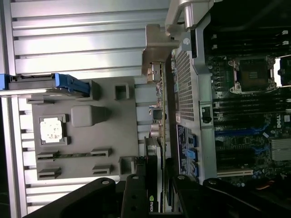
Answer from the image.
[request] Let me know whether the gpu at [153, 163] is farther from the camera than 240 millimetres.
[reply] No.
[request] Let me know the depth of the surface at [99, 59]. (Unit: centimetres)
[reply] Roughly 38 centimetres.
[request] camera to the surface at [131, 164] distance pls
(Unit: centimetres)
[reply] Approximately 35 centimetres.
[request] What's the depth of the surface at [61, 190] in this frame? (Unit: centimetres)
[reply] 39 centimetres or so.
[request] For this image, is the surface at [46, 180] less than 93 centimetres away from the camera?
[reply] Yes.
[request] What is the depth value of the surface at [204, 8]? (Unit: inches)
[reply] 9 inches, roughly.
